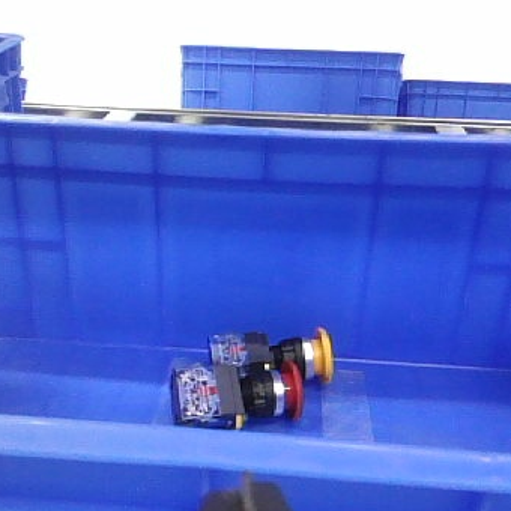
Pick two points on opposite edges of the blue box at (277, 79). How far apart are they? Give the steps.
Actual span ≈ 41.2 cm
Endpoints: (182, 76), (399, 85)
Apparent span = √((399 - 182)² + (85 - 76)²) = 217 px
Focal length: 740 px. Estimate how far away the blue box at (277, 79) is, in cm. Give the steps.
Distance = focal length · actual span / apparent span = 740 · 41.2 / 217 = 140.5 cm
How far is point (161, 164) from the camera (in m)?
0.461
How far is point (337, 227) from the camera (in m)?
0.472
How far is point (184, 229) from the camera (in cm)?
48.2
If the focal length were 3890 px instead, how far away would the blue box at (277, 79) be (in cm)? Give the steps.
Distance = focal length · actual span / apparent span = 3890 · 41.2 / 217 = 738.6 cm
